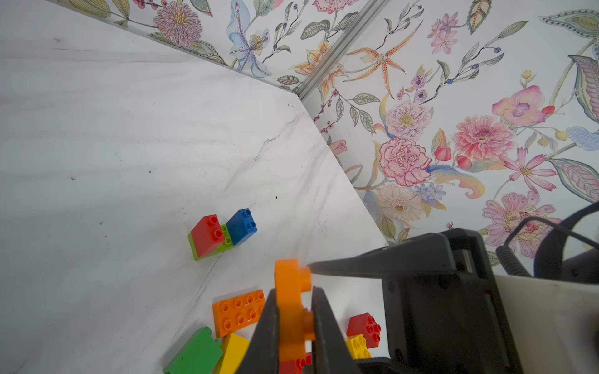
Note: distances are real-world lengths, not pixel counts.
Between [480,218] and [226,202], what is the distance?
648 millimetres

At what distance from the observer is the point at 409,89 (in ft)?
2.064

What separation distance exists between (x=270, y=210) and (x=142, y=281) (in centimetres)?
20.4

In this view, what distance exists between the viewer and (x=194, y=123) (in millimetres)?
361

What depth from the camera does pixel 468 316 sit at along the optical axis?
0.097 m

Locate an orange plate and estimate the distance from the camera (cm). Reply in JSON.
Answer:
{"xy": [293, 281], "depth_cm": 8.3}

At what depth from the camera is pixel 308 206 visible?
458 millimetres

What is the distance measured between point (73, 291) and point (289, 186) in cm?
33.3

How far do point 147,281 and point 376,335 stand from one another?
323mm

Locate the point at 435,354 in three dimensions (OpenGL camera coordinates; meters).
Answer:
(0.073, -0.085, -0.111)

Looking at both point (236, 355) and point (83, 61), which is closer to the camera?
point (236, 355)

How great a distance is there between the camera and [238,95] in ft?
1.639

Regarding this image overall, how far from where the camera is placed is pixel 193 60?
45.4cm

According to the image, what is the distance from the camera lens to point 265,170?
42.2 cm

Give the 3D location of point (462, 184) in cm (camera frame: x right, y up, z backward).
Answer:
(45.5, -0.5, -57.5)

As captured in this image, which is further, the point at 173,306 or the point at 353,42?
the point at 353,42

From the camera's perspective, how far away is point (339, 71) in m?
0.751

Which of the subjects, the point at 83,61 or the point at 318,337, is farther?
the point at 83,61
